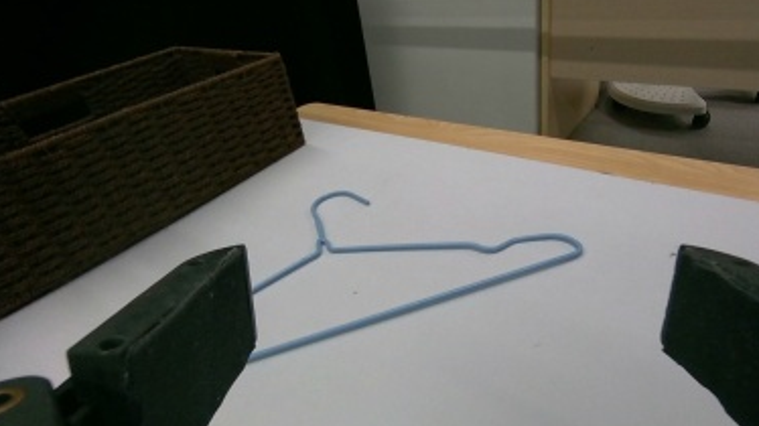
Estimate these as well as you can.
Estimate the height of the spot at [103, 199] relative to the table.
5.8 cm
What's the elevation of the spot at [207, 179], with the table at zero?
2.6 cm
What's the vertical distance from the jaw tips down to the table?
15.9 cm
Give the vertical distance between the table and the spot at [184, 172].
4.6 cm
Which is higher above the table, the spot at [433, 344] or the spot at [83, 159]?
The spot at [83, 159]
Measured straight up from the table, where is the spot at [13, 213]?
8.0 cm
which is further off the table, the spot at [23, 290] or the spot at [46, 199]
The spot at [46, 199]
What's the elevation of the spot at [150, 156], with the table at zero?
7.6 cm
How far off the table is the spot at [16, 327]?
0.0 cm
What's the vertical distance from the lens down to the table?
23.2 cm
